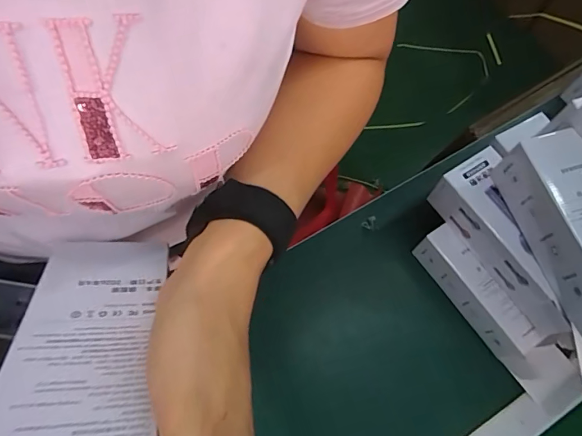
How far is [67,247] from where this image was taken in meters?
0.271

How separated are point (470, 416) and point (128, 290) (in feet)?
1.528

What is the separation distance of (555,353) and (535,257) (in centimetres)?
18.5

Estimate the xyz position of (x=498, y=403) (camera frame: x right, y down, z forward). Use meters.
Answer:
(0.248, 0.220, 0.522)

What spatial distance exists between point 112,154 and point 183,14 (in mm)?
63

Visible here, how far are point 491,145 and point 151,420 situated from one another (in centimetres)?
45.0

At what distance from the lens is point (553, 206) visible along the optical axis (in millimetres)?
385

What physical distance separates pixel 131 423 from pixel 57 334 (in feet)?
0.215

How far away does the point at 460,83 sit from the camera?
5.404ft

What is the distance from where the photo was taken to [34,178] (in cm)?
17.0

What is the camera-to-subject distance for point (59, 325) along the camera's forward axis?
0.222 meters

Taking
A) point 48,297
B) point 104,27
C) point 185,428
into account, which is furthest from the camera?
point 48,297

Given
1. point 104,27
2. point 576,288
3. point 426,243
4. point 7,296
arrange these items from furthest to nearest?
1. point 426,243
2. point 576,288
3. point 7,296
4. point 104,27

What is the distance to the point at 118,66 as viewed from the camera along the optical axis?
0.494 ft

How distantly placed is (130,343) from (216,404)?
0.068m

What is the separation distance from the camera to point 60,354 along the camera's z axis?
209mm

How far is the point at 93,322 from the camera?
228 millimetres

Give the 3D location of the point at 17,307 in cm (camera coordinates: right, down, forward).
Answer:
(-22.2, 7.1, 34.4)

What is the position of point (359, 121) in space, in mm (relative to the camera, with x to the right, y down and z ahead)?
(51, -73, 306)

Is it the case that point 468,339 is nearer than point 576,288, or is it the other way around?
point 576,288

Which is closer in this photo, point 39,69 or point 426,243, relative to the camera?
point 39,69

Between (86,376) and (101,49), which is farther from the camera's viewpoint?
(86,376)

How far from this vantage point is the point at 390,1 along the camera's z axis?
0.800 feet
